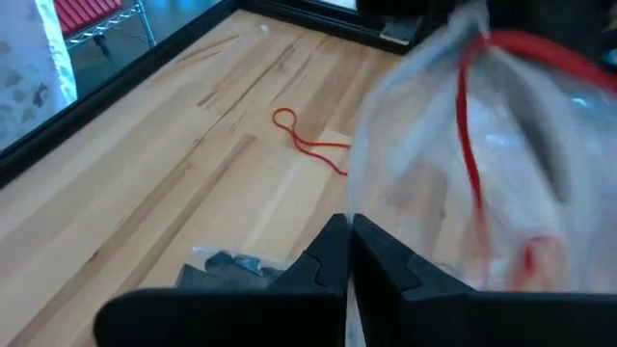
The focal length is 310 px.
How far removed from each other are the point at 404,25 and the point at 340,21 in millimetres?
113

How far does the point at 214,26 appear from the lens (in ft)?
1.796

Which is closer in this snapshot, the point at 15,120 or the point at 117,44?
the point at 15,120

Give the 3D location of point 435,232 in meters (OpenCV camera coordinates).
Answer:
(0.132, 0.061, 0.331)

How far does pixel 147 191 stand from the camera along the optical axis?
339 millimetres

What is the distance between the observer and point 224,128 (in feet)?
1.323

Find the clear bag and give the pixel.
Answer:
[356,207]

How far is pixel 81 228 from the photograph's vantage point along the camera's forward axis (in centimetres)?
30.7

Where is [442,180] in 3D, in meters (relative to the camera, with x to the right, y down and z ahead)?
(0.154, 0.006, 0.364)

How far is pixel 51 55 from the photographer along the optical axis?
3.499ft

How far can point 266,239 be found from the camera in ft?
1.033

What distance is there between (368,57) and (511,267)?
0.377m

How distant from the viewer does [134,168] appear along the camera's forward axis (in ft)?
1.164

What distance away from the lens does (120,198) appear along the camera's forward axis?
33.0cm

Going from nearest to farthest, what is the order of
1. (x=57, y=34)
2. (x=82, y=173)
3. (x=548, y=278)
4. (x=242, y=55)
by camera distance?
(x=548, y=278), (x=82, y=173), (x=242, y=55), (x=57, y=34)

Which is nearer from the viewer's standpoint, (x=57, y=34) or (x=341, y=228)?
(x=341, y=228)

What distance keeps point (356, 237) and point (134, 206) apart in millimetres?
312

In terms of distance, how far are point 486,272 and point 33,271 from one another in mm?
427
